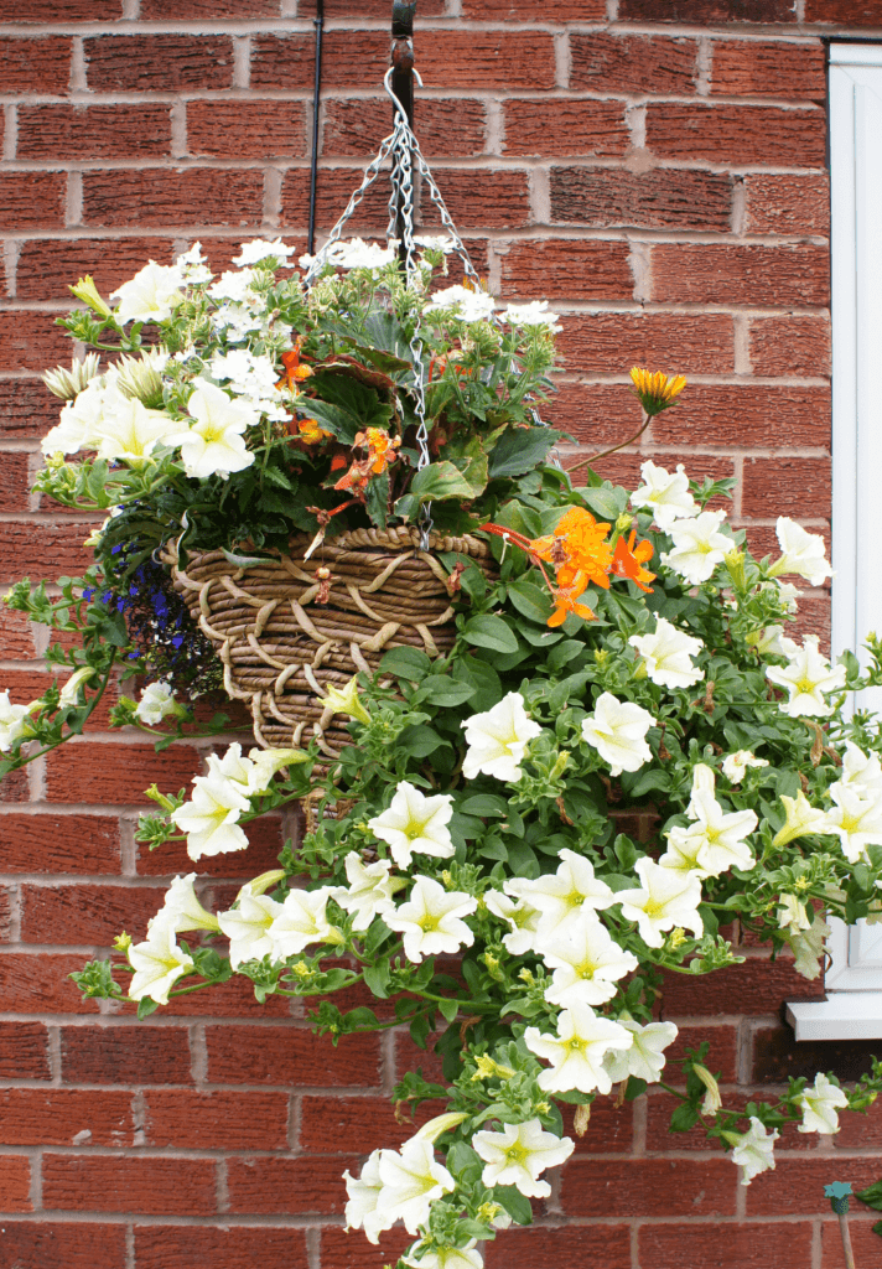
the metal hanging chain at (x=403, y=223) further than 8.2 feet from cam
no

What's the distance from my viewpoint to the point at (x=570, y=346) (feet)? No need to be exact. Reply in plain English.
The depth of the point at (x=570, y=346) is 5 feet.

Tell me how far into the scene the orange flower at (x=576, y=548) sits, measured from the camera. Report lengths in feet. No need to be exact. Reply in plain English.
The orange flower at (x=576, y=548) has a depth from the camera of 3 feet.

what is distance of the hanging basket at (x=321, y=621) to the camera
Report lengths in feet. No need to be exact. Reply in plain English.
The z-distance from the camera to the hanging basket at (x=321, y=621) is 3 feet.

